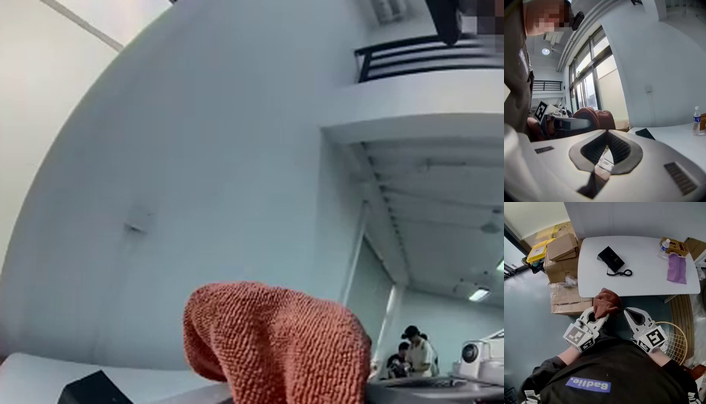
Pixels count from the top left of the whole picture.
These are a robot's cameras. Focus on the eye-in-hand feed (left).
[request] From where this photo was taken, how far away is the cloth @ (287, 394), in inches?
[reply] 2.2 in
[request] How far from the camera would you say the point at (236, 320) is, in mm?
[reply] 75 mm
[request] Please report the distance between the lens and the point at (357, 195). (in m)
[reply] 2.152 m
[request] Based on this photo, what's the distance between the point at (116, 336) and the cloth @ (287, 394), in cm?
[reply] 89.5 cm
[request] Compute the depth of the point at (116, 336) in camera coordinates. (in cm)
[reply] 67.8 cm
